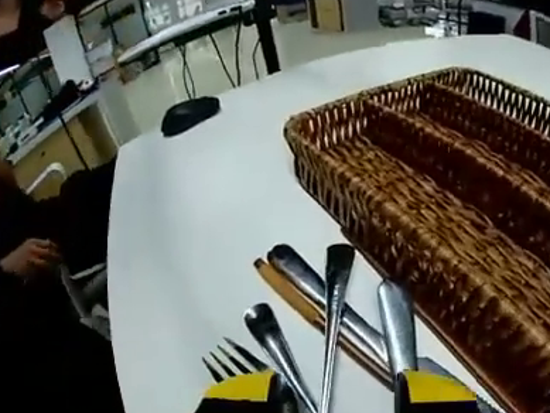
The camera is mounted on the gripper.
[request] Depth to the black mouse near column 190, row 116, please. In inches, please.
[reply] 17.2
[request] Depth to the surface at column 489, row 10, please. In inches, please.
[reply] 110.6
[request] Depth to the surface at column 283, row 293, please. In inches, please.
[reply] 7.3
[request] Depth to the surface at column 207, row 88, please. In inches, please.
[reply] 124.7
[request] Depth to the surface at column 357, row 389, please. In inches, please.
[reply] 5.0
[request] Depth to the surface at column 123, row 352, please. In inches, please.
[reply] 7.2
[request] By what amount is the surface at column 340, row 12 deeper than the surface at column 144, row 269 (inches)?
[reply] 151.8
